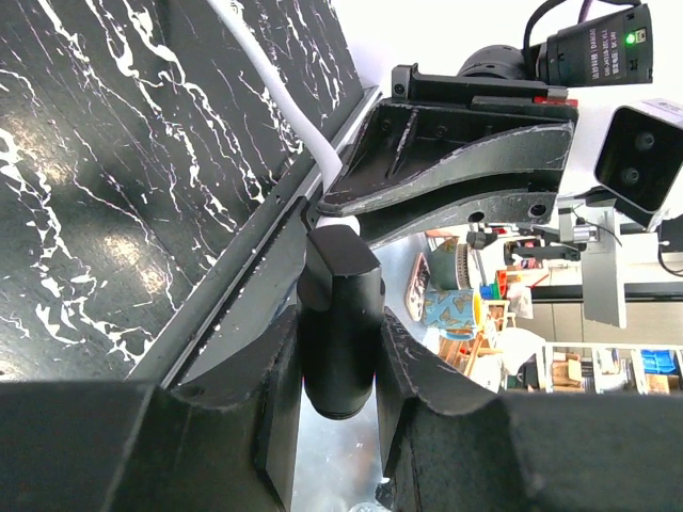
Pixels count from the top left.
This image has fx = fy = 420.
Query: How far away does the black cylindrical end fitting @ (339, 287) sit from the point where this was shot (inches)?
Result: 4.1
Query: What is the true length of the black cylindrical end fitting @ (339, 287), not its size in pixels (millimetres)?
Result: 59
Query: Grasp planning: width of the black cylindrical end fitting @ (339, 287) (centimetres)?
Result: 2.3
